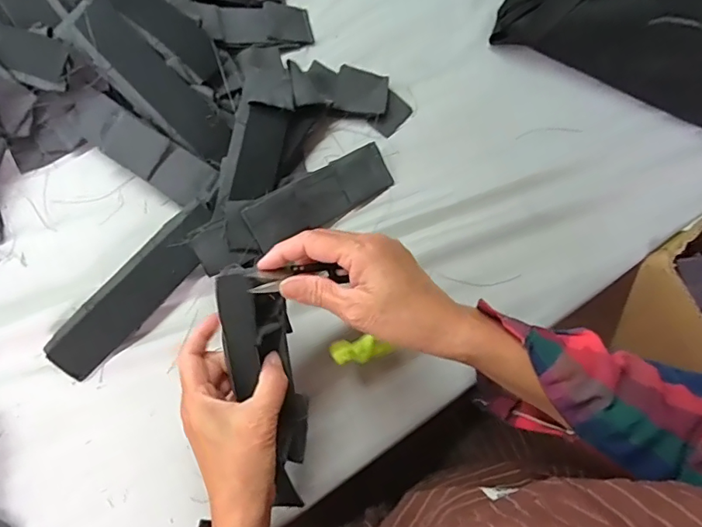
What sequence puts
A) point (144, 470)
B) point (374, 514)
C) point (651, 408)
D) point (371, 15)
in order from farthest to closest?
point (371, 15) → point (374, 514) → point (144, 470) → point (651, 408)

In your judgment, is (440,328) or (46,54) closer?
(440,328)

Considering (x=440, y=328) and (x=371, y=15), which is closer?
(x=440, y=328)

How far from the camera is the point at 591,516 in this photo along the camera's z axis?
23.8cm

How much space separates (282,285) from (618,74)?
42.0cm

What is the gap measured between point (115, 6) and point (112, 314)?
0.278m

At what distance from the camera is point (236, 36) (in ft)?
1.685

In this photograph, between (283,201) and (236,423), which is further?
(283,201)

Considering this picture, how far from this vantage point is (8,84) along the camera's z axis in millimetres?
468

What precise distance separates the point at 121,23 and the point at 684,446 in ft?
1.798

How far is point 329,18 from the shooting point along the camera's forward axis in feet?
1.803

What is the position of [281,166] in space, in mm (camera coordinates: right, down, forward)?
(-66, -91, 470)

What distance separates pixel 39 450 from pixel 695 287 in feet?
3.121

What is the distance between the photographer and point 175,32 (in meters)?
0.466

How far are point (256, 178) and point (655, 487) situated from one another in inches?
14.35

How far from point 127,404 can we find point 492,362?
0.312m

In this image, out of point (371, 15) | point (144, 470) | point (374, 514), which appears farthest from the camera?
point (371, 15)

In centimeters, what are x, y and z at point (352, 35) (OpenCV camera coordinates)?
(0.1, -24.6, 54.2)

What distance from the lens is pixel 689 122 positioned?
51.4 centimetres

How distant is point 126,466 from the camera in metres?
0.419

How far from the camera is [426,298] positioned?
32.7 centimetres

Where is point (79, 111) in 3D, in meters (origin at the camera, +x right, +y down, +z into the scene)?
(-0.261, -0.146, 0.477)

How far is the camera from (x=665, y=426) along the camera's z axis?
1.027ft
